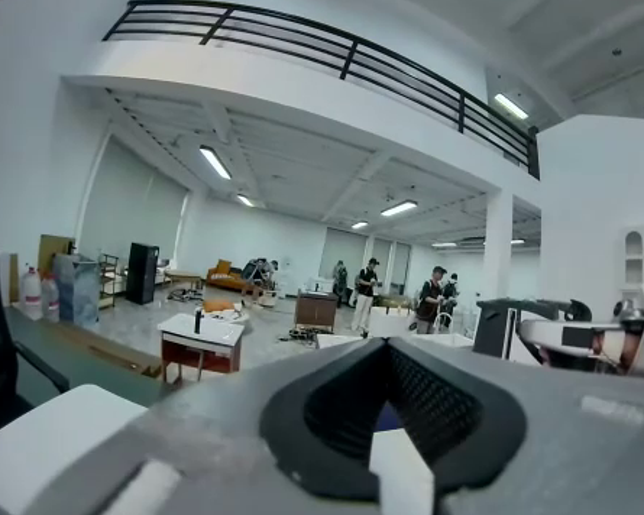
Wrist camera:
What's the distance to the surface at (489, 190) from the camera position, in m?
2.004 m
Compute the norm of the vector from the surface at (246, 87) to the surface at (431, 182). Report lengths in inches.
102.5 in
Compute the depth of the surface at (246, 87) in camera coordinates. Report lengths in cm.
151.0 cm
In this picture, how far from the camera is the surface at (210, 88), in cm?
149.3 cm
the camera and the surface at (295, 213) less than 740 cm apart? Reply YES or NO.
YES
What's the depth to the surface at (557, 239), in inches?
67.5 in
